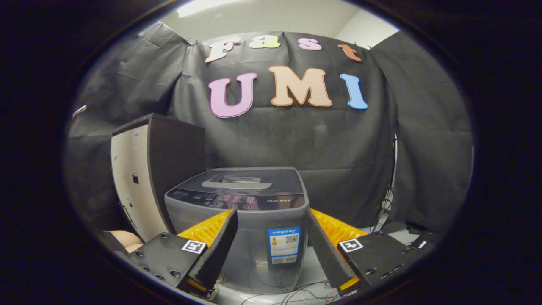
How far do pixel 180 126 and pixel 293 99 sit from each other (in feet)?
1.780

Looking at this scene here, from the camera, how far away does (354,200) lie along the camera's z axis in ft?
2.257

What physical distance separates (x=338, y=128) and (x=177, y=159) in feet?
2.391

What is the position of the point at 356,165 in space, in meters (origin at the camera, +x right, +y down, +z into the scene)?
(0.454, 0.046, 0.669)

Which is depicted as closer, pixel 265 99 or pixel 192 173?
pixel 192 173

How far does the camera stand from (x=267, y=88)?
0.648 metres

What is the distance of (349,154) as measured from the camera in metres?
0.665

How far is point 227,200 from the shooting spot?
0.276 metres

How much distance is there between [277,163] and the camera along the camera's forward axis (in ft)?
2.218

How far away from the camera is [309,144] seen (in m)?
0.667

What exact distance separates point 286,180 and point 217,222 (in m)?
0.314

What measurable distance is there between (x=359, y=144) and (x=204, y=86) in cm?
98.9

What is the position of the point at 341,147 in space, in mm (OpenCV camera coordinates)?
(353, -63, 664)

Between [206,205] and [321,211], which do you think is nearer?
[206,205]

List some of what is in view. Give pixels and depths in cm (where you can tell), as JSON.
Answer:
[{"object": "small grey top-loading washing machine", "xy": [250, 212], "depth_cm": 22.6}, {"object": "dark control strip", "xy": [237, 200], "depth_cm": 27.7}, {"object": "pale side panel", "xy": [131, 158]}]

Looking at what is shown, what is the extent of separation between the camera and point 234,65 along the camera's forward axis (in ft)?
2.117

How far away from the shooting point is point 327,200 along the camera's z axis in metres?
0.683

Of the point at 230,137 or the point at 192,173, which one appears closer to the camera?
the point at 192,173
